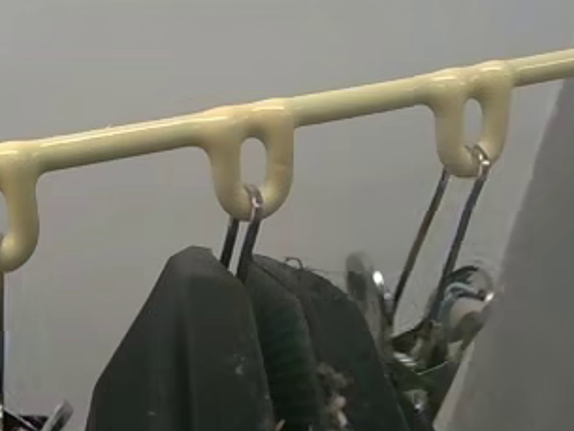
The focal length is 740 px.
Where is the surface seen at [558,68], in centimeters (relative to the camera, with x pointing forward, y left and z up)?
(15.3, -5.2, 2.8)

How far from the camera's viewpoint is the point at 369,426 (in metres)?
0.069

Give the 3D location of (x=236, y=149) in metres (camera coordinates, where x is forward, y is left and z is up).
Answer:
(0.118, 0.008, 0.010)

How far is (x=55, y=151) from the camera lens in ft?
0.373

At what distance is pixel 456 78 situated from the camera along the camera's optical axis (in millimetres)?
144

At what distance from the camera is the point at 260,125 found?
11.9 cm

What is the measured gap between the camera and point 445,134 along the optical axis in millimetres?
154

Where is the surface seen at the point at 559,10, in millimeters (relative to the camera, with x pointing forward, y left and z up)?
(815, -276, 209)

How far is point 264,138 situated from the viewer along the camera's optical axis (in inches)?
4.75

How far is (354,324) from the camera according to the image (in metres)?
0.080

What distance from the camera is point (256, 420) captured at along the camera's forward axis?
6.5 centimetres

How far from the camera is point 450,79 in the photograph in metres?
0.143
